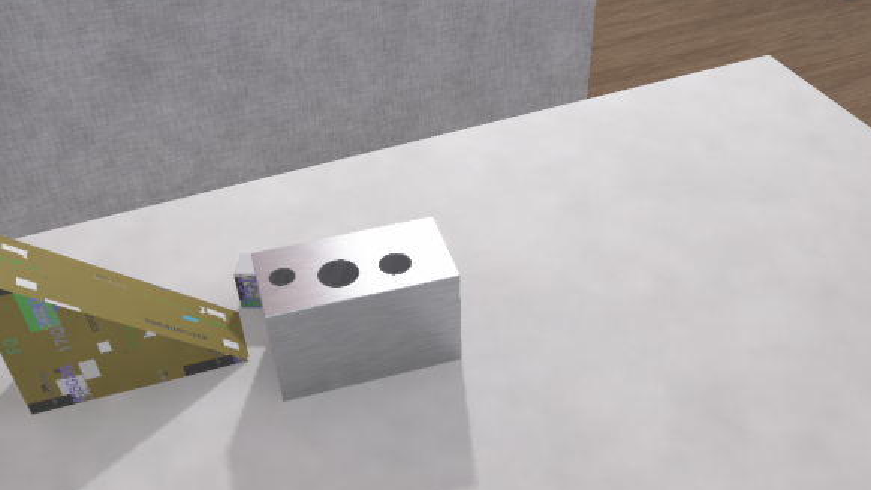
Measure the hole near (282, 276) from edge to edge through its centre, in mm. 15 mm.
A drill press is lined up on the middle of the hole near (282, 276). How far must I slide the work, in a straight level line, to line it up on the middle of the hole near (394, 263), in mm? 61 mm.
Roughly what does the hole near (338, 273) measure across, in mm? 23 mm.
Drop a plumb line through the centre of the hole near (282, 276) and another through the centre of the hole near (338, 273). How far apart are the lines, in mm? 30 mm.
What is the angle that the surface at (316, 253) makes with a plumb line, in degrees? 90 deg.
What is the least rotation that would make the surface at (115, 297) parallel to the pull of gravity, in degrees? 50 deg.
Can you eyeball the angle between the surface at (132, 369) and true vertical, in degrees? 0 deg.
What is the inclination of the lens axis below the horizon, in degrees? 40 deg.
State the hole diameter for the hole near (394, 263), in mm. 19 mm.
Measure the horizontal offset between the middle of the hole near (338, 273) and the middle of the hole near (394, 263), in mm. 31 mm.
